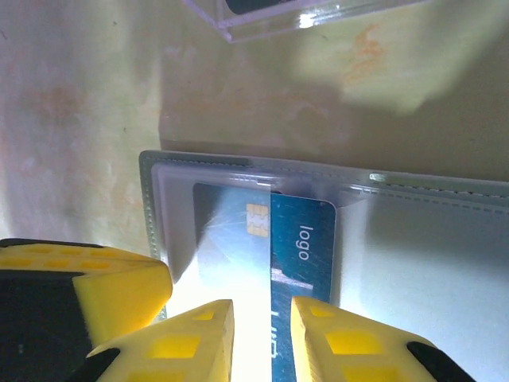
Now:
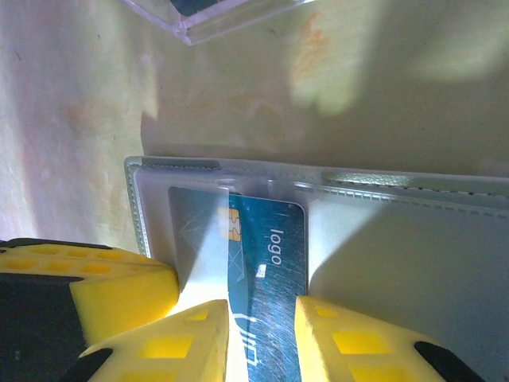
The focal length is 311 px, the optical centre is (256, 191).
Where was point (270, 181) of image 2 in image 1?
[311, 181]
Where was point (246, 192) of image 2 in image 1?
[288, 192]
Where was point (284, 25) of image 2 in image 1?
[338, 32]
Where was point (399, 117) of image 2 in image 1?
[450, 128]
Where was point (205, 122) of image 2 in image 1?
[238, 119]
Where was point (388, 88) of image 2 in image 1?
[442, 101]
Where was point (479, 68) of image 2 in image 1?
out of view
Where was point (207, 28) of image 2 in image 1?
[251, 27]
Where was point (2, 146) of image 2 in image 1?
out of view
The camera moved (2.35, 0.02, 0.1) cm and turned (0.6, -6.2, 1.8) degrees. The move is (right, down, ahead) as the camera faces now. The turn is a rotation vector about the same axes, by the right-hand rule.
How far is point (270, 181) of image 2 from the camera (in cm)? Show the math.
In image 1: (311, 181)
Lens distortion: small
Without the rotation = (311, 181) rotated by (-0.6, 6.2, -1.8) degrees = (346, 182)
Shift in x = 346 - 270 = 76 px
Pixels from centre = 346 - 256 = 90 px
Depth = (focal length * move right - pixels from centre * move ahead) / shift = (311 * 2.35 - 90 * 0.1) / 76 = (730.85 - 9) / 76 = 721.85 / 76 = 9.5 cm
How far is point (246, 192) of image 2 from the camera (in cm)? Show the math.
In image 1: (288, 192)
Lens distortion: small
Without the rotation = (288, 192) rotated by (-0.6, 6.2, -1.8) degrees = (323, 194)
Shift in x = 323 - 246 = 77 px
Pixels from centre = 323 - 256 = 67 px
Depth = (focal length * move right - pixels from centre * move ahead) / shift = (311 * 2.35 - 67 * 0.1) / 77 = (730.85 - 6.7) / 77 = 724.15 / 77 = 9.4 cm
